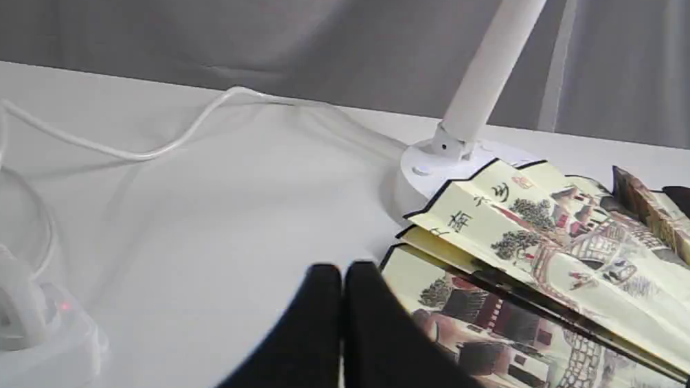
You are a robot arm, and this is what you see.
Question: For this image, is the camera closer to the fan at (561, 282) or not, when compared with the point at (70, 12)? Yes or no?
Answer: yes

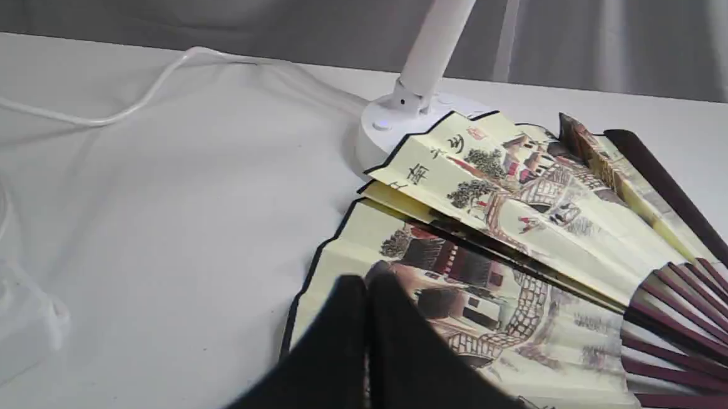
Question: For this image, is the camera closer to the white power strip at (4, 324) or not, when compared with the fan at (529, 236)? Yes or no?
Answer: yes

